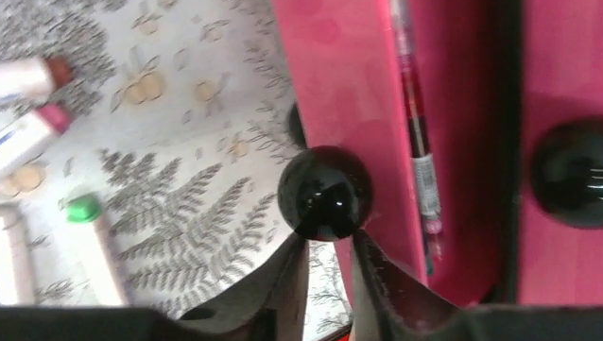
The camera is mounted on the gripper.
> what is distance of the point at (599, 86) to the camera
10.2 cm
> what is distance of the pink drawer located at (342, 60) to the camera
11.9 cm
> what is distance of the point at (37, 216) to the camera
17.0 cm
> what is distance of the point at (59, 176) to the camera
17.1 cm
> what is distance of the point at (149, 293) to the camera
20.2 cm
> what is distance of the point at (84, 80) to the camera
17.0 cm
